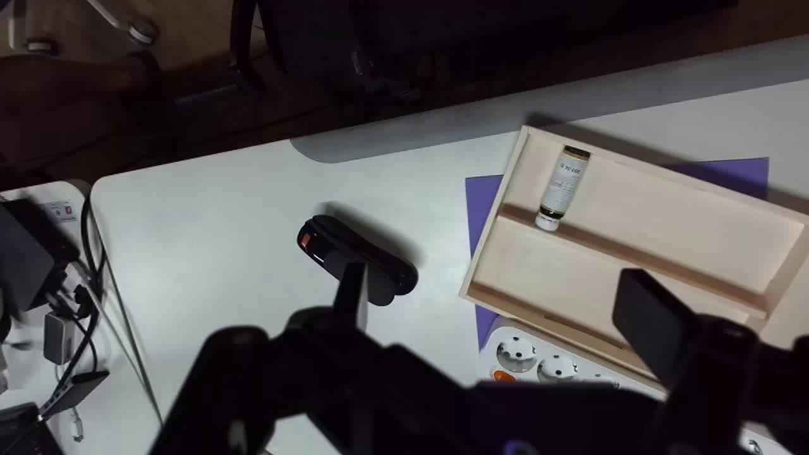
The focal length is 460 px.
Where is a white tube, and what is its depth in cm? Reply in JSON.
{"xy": [565, 181], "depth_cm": 39.4}
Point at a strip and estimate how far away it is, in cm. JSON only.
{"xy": [490, 366], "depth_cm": 47.7}
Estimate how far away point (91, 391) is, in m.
0.693
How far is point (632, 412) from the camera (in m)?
0.089
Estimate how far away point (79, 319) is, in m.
0.645
